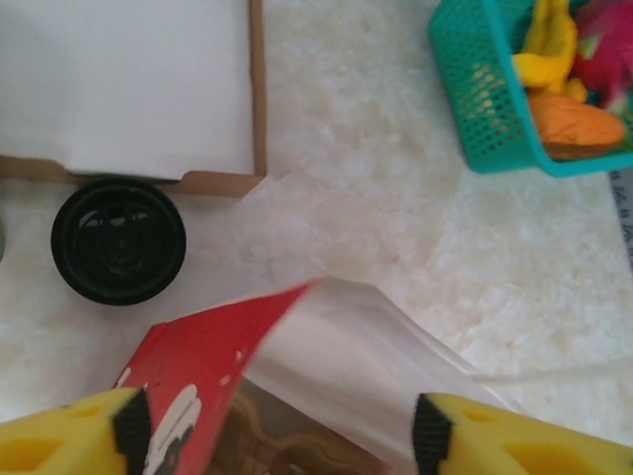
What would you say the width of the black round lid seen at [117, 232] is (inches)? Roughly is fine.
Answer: It measures about 3 inches.
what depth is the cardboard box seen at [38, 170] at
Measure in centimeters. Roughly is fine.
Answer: It's 31 centimeters away.
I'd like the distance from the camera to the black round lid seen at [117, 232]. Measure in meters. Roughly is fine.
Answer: 0.33 meters, roughly.
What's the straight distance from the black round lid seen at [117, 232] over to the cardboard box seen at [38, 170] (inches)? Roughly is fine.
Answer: Around 3 inches.
